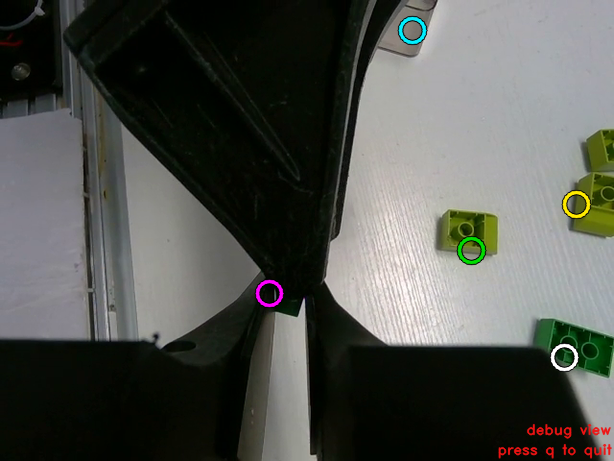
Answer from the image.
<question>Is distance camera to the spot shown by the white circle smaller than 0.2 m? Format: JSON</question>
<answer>{"answer": false}</answer>
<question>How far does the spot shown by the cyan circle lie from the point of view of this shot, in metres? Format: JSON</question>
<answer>{"answer_m": 0.383}</answer>
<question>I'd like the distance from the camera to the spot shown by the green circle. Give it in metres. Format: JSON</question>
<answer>{"answer_m": 0.319}</answer>
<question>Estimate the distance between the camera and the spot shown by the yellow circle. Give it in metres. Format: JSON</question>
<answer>{"answer_m": 0.336}</answer>
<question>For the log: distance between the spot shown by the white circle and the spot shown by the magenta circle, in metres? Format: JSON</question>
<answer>{"answer_m": 0.283}</answer>
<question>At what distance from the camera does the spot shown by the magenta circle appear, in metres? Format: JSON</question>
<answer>{"answer_m": 0.121}</answer>
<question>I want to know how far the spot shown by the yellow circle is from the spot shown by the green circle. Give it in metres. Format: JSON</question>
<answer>{"answer_m": 0.112}</answer>
